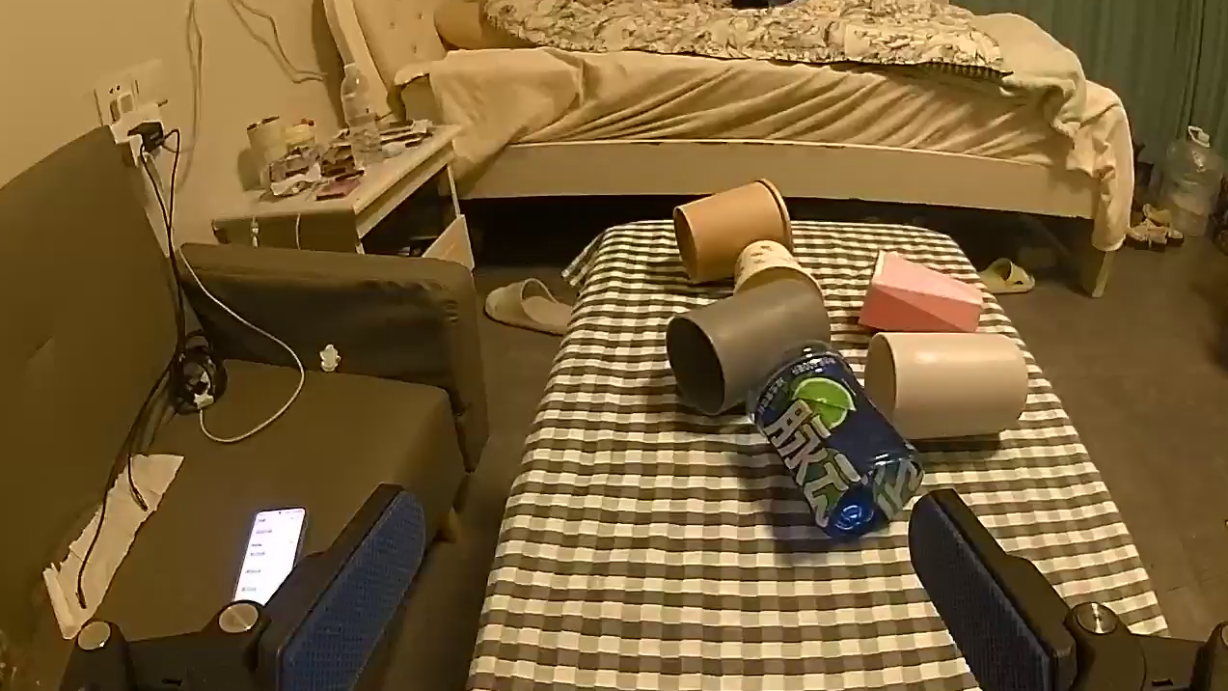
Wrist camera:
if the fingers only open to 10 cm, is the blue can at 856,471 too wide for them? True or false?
false
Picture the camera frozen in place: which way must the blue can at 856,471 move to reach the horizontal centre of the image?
left
